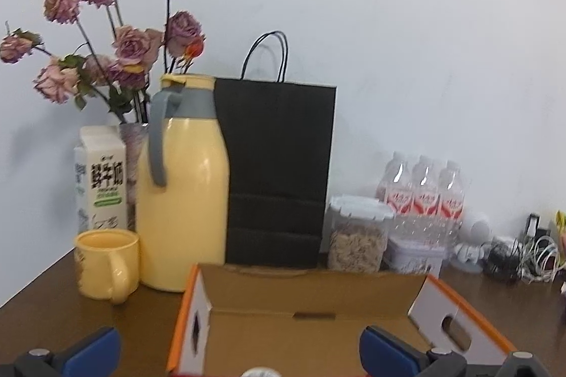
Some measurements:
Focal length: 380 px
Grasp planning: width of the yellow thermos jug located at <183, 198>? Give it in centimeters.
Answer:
Approx. 13.1 centimeters
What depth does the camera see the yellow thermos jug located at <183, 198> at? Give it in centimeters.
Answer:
Approx. 50.8 centimeters
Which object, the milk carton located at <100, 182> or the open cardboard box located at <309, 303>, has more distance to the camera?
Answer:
The milk carton
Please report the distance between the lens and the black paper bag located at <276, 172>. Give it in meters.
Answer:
Approx. 0.636 meters
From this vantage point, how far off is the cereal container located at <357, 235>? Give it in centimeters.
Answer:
Approx. 63.6 centimeters
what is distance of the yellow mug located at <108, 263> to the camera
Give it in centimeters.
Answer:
Approx. 47.8 centimeters
